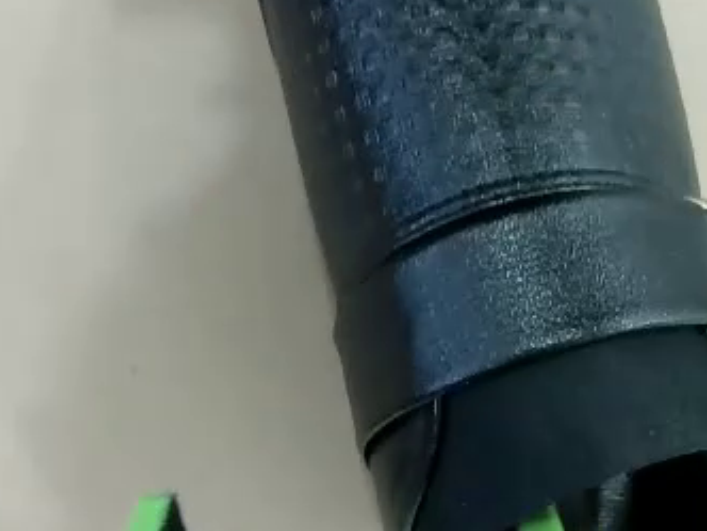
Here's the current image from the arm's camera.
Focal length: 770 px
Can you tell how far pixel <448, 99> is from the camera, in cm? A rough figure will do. 11
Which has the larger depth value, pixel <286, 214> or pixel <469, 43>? pixel <286, 214>
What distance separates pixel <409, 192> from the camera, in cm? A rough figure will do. 11
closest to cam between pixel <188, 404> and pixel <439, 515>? pixel <439, 515>
